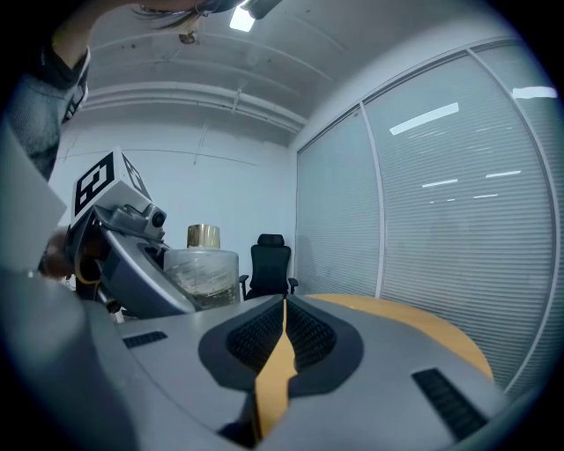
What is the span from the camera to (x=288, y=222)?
1.860m

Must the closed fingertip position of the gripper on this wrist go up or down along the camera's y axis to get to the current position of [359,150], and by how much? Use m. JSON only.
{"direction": "up", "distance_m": 0.702}

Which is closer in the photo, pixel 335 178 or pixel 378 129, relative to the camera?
pixel 378 129

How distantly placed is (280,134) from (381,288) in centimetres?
245.4

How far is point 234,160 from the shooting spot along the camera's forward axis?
65.16 inches

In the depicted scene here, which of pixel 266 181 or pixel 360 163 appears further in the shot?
pixel 266 181

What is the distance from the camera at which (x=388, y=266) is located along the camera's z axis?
2.379 ft

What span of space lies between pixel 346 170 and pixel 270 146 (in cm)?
136.0

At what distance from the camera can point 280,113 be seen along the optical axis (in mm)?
1446

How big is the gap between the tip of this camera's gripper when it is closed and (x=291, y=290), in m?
1.450

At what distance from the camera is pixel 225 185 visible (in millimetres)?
1597

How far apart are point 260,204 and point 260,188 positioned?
226 millimetres

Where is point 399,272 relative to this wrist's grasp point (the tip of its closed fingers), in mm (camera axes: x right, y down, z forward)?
(728, 226, 545)

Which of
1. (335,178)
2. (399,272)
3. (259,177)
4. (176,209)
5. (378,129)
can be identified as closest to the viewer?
(399,272)

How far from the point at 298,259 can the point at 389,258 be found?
3.499 feet

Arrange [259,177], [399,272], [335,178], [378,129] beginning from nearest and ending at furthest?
[399,272]
[378,129]
[335,178]
[259,177]

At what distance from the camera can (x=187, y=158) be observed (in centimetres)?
138.8

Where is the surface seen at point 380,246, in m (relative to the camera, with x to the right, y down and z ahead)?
(0.650, 0.124, 0.781)

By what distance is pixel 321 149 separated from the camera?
53.67 inches

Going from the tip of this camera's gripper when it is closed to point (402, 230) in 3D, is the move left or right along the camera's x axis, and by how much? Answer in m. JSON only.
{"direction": "right", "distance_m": 0.741}

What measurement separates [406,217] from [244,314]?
971mm

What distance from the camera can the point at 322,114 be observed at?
131.1 centimetres

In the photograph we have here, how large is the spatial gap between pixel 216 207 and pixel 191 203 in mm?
309

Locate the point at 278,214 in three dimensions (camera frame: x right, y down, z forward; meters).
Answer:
(-0.080, -0.188, 1.876)

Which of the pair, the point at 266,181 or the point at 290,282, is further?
the point at 266,181

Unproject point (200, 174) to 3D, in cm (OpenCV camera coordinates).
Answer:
(-105.5, -67.3, 146.7)

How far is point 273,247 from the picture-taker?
1.685m
